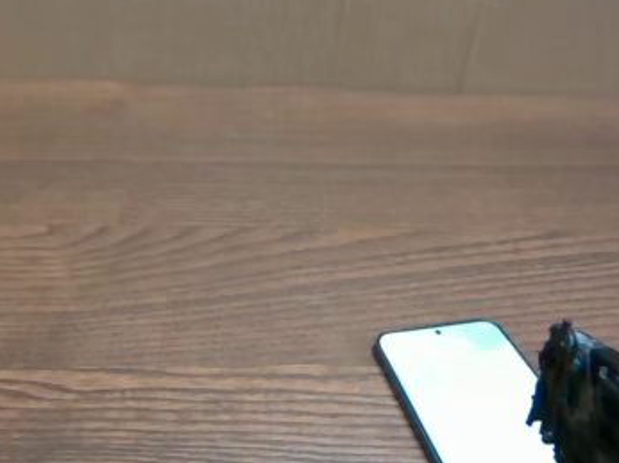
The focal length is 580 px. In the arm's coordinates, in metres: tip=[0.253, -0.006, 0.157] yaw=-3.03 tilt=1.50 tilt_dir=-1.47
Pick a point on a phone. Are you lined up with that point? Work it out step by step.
Phone: pixel (460, 374)
Going straight down, the gripper lands: below the picture
Error right in the picture ~ 0.134 m
Error up in the picture ~ 0.138 m
Picture right, in the arm's axes = (cos(yaw), sin(yaw)) = (cos(-3.03), sin(-3.03)) = (-0.994, -0.111)
Picture up, in the arm's axes = (-sin(yaw), cos(yaw)) = (0.111, -0.994)
Move = error right * picture right + error up * picture up = 0.134 * (-0.994, -0.111) + 0.138 * (0.111, -0.994) = (-0.118, -0.152) m
Target = tip + move = (0.253, -0.006) + (-0.118, -0.152) = (0.135, -0.158) m
Length of the move = sqrt((-0.118)**2 + (-0.152)**2) = 0.192 m
Lined up (within 0.02 m)? 0.192 >= 0.02, so no
